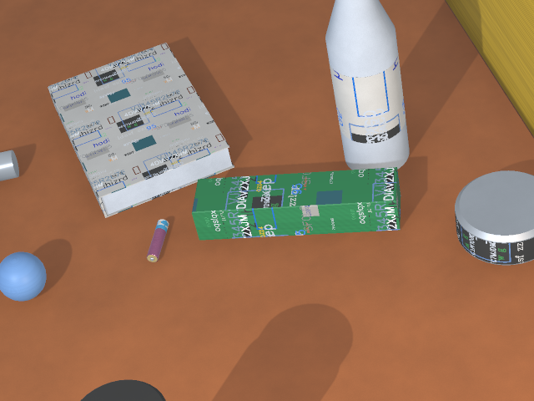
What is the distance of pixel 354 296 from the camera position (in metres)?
1.059

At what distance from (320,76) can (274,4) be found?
14.3cm

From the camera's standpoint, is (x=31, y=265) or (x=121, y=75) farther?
(x=121, y=75)

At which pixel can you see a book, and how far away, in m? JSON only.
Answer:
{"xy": [139, 129], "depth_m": 1.221}

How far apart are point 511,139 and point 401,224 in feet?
0.466

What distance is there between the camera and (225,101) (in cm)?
127.3

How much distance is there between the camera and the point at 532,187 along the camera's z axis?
1.066 m

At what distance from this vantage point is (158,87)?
126.4 centimetres

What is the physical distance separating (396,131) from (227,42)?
28.4 cm

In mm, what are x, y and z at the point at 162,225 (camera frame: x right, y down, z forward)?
(-94, 22, 1143)

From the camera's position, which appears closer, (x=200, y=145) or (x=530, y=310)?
(x=530, y=310)

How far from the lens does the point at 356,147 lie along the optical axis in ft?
3.745

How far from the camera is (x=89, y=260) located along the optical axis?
114.1 centimetres

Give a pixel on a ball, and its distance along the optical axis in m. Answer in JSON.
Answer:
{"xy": [22, 276], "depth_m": 1.088}

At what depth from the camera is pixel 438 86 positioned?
1236mm

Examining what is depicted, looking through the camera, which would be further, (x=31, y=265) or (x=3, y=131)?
(x=3, y=131)

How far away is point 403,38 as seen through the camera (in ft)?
4.261

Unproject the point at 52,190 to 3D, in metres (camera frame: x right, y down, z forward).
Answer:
(-0.205, -0.009, 1.217)

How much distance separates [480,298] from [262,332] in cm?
18.0
